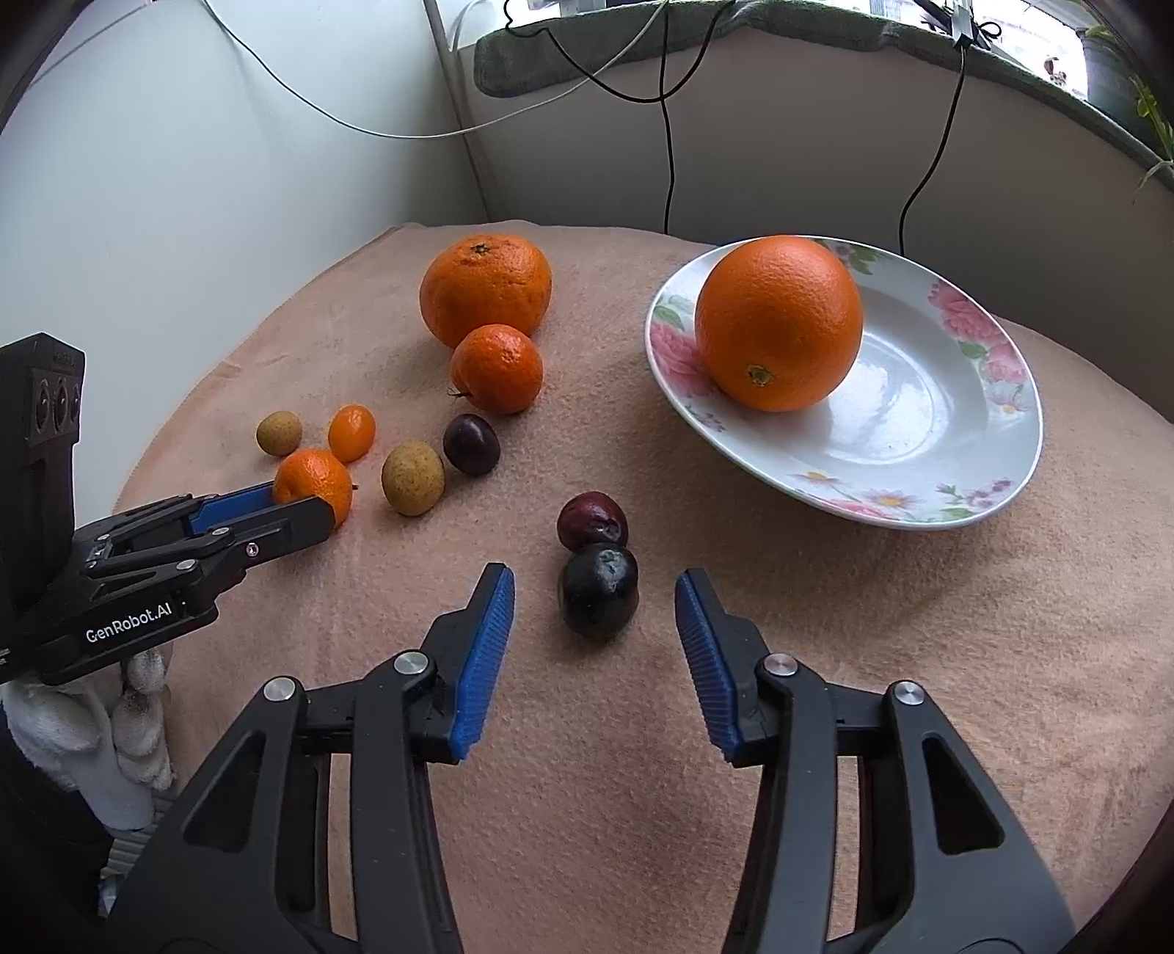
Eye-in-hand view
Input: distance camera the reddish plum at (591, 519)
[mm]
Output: 139 mm
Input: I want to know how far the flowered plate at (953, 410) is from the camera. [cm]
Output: 14.8 cm
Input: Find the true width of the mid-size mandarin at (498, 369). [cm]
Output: 4.0 cm
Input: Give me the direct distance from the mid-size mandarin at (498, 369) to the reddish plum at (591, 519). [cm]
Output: 7.5 cm
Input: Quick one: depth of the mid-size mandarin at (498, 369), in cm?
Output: 17.5 cm
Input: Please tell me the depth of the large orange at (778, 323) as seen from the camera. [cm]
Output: 12.9 cm
